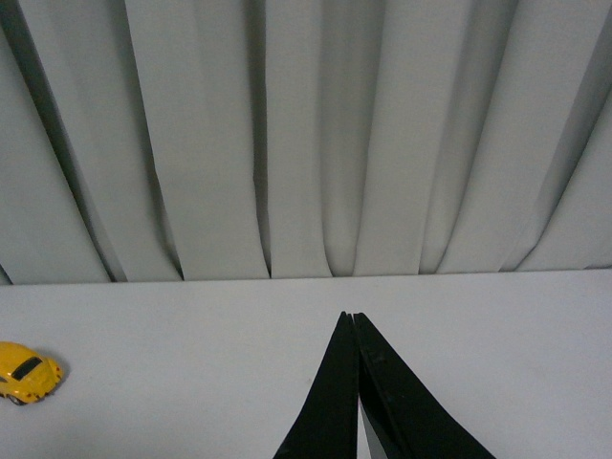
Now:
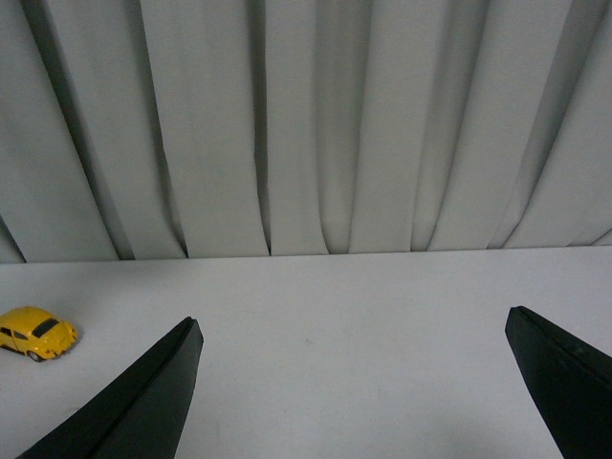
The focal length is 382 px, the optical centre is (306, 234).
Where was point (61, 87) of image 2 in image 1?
[41, 103]
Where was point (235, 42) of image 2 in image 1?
[231, 56]
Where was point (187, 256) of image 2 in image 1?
[183, 279]
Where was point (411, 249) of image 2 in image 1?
[420, 271]
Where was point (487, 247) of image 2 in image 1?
[500, 269]
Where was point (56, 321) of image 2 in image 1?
[39, 360]
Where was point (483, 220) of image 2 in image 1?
[498, 241]
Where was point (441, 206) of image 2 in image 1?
[453, 226]
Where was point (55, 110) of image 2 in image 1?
[35, 128]
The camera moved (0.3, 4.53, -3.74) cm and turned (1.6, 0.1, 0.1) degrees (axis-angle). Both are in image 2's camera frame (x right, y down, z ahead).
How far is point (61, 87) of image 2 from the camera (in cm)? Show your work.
Same point in image 1: (41, 103)
Lens distortion: small
With the camera's turn undone = (41, 103) rotated by (-1.6, -0.1, -0.1) degrees = (42, 115)
Parallax in y = 115 - 87 = 28 px
Pixels from centre = 115 - 234 = -119 px
Depth = (focal length * move down - pixels from centre * move ahead) / parallax = (382 * 4.53 - (-119) * (-3.74)) / 28 = (1730.46 - 445.06) / 28 = 1285.4 / 28 = 45.9 cm
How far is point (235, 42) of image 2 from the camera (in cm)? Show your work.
Same point in image 1: (231, 56)
Lens distortion: small
With the camera's turn undone = (231, 56) rotated by (-1.6, -0.1, -0.1) degrees = (231, 69)
Parallax in y = 69 - 42 = 27 px
Pixels from centre = 69 - 234 = -165 px
Depth = (focal length * move down - pixels from centre * move ahead) / parallax = (382 * 4.53 - (-165) * (-3.74)) / 27 = (1730.46 - 617.1) / 27 = 1113.36 / 27 = 41.2 cm
